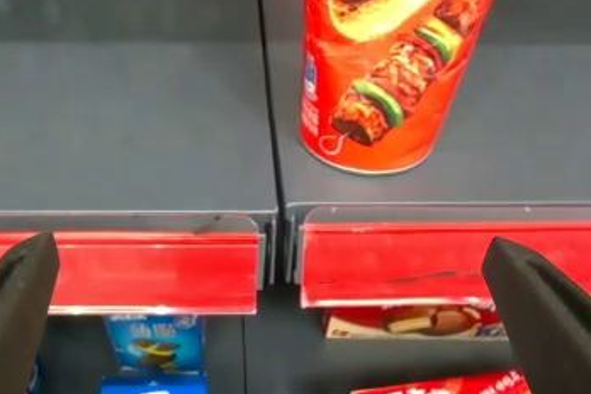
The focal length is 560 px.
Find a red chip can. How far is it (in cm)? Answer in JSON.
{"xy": [394, 14], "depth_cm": 20.0}
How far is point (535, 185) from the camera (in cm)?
25.1
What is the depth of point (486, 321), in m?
0.624
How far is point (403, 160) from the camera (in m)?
0.250
